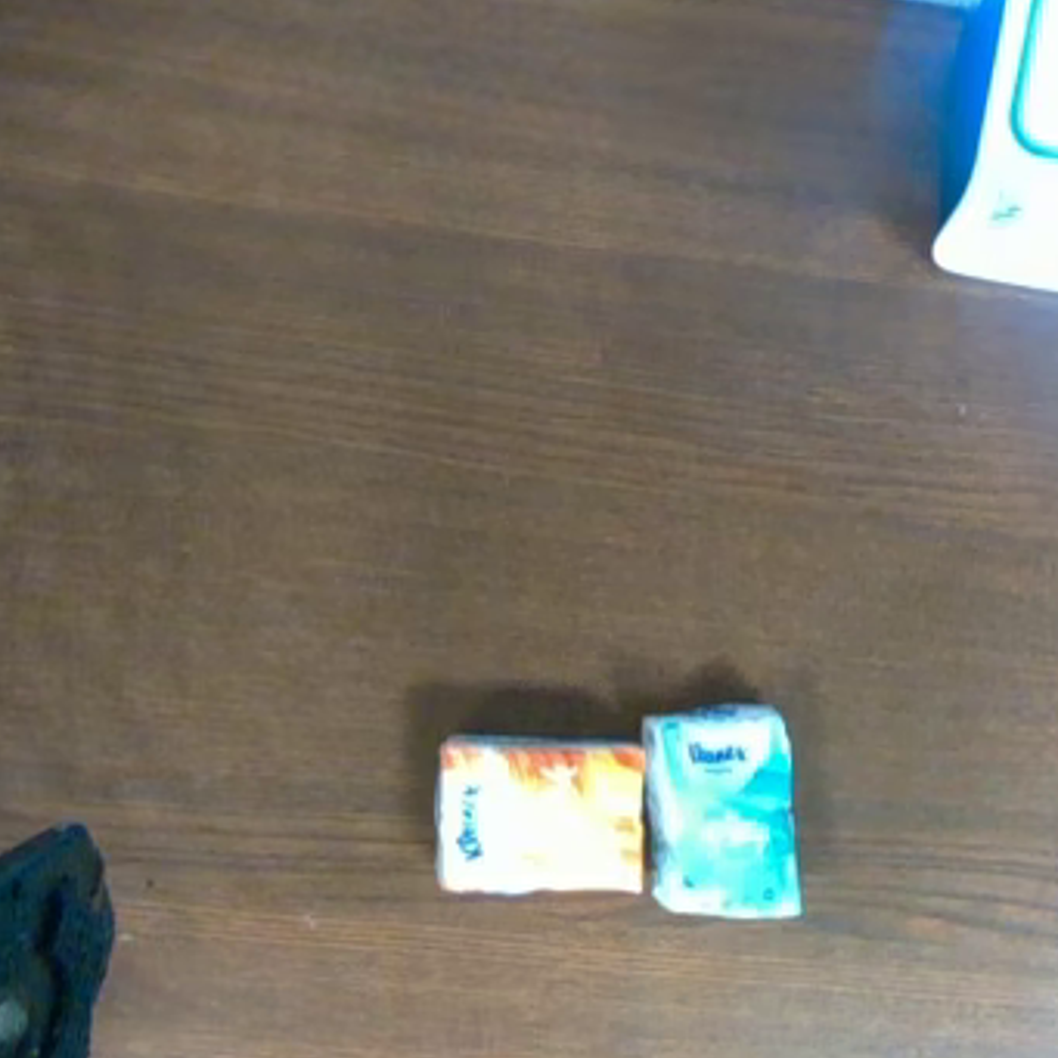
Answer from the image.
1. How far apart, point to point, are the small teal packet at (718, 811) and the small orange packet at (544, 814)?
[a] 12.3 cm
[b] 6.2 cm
[b] 6.2 cm
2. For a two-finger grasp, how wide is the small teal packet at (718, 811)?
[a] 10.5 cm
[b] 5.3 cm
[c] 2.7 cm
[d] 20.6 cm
[b] 5.3 cm
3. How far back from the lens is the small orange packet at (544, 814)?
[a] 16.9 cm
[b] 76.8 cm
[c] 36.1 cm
[c] 36.1 cm
